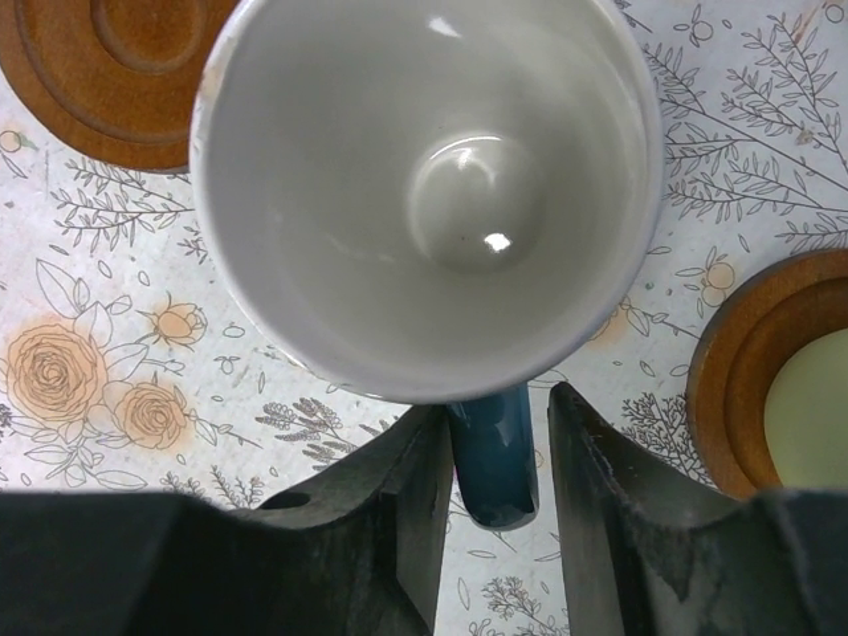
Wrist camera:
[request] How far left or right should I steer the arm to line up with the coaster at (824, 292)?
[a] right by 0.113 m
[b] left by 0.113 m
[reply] a
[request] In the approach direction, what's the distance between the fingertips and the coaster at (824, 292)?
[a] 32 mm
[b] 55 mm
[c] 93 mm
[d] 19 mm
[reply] b
